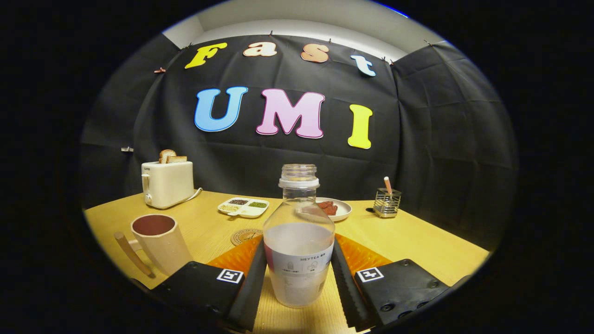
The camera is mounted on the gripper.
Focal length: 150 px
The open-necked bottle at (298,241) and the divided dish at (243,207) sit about 34.9 cm from each other.
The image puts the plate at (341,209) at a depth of 51.4 cm.
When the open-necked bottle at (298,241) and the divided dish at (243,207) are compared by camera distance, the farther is the divided dish.
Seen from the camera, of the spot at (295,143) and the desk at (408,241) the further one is the spot at (295,143).
